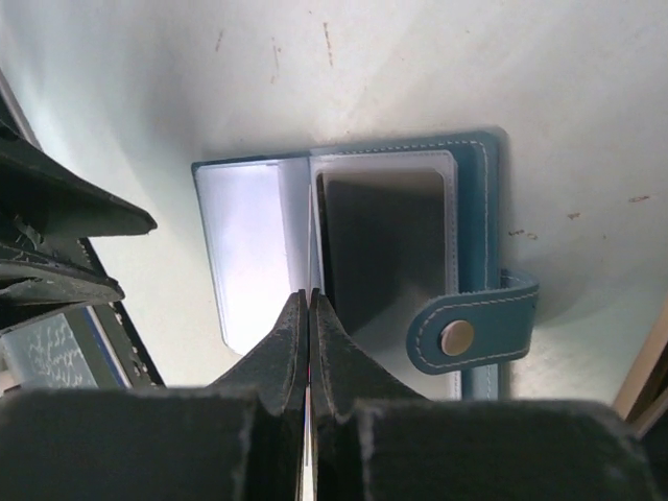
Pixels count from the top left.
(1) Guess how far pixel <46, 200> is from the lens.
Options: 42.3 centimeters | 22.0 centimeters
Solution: 22.0 centimeters
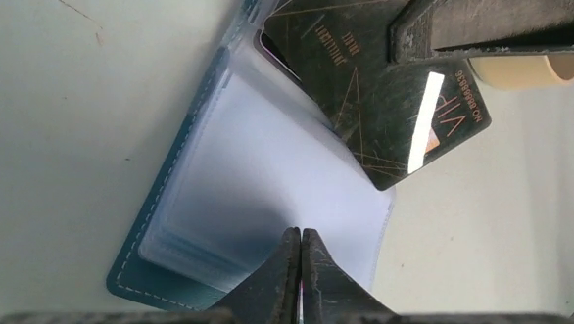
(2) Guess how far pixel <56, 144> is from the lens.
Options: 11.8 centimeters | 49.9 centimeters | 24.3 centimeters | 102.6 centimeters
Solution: 11.8 centimeters
